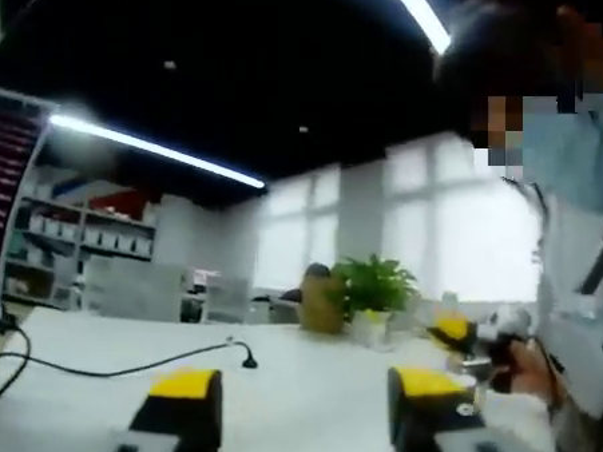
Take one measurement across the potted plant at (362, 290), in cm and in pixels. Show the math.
Actual span ≈ 33.4 cm
Edges: (332, 270), (394, 312)
Span in the image = √((394 − 332)² + (312 − 270)²) = 75 px
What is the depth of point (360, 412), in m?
0.377
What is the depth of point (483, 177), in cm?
227.4
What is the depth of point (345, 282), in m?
1.198
